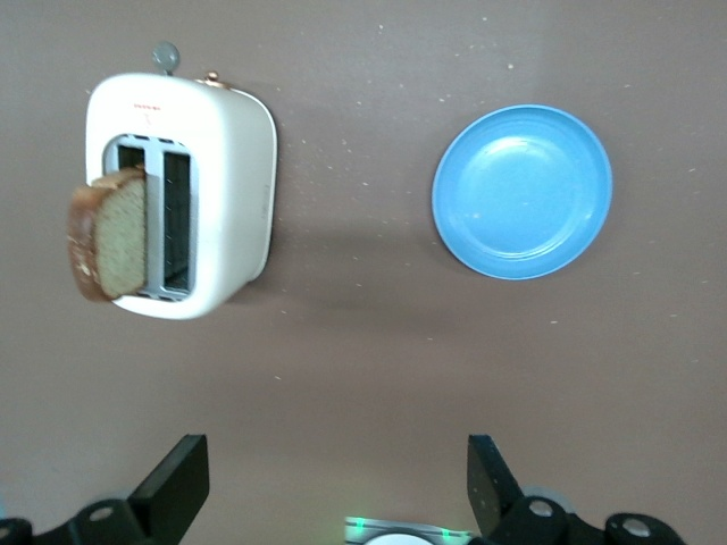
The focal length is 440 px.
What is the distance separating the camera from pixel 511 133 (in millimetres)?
494

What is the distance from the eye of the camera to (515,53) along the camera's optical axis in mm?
481

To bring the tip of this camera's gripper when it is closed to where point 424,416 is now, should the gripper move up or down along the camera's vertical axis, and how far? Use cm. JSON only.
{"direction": "down", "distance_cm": 13.4}

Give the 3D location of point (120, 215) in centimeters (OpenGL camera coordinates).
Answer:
(-20.4, 5.2, -36.2)

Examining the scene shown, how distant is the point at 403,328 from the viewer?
1.921ft

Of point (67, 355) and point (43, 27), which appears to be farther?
point (67, 355)

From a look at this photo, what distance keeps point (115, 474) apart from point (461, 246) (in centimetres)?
64.4

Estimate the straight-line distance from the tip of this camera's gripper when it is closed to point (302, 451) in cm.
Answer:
53.6

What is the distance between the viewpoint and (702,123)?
1.599ft

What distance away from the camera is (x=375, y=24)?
482 mm

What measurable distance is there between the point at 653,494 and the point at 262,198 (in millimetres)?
682

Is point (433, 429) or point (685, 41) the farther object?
point (433, 429)

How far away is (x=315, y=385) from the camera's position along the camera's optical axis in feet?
2.036

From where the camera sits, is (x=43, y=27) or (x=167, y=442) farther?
(x=167, y=442)

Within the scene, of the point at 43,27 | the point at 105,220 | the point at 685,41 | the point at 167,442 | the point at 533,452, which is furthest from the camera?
the point at 167,442

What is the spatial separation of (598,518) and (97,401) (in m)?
0.770

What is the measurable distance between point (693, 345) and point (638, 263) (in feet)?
0.454

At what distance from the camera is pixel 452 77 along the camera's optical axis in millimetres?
492

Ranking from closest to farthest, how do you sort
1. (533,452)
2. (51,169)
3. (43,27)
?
(43,27) < (51,169) < (533,452)

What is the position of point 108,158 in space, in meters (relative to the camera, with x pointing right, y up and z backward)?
(-0.229, 0.105, -0.386)

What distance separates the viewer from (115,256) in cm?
36.3

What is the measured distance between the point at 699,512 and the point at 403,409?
456mm

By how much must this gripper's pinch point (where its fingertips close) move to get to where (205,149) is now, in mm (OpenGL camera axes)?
(-129, 172, -212)

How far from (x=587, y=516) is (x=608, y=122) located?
55.8 centimetres

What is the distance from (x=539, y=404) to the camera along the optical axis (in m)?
0.603

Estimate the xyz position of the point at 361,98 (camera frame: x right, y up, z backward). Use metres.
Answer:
(-0.007, 0.206, -0.505)

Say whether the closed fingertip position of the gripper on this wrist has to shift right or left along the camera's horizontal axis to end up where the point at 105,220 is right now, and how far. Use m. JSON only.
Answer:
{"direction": "left", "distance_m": 0.195}
